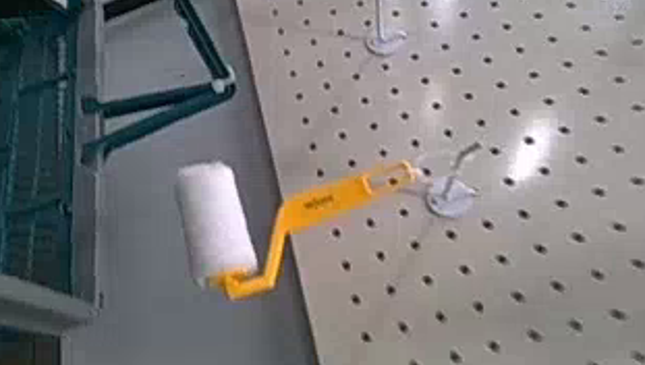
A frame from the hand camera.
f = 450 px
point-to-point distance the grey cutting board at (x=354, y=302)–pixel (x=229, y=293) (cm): Not in view
pixel of the white paint roller: (x=212, y=225)
point-to-point distance pixel (x=399, y=314)–pixel (x=623, y=69) (cm): 27.8
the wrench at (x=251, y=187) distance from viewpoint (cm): Not in the image
pixel (x=337, y=297) depth (from camera) (cm): 35.6
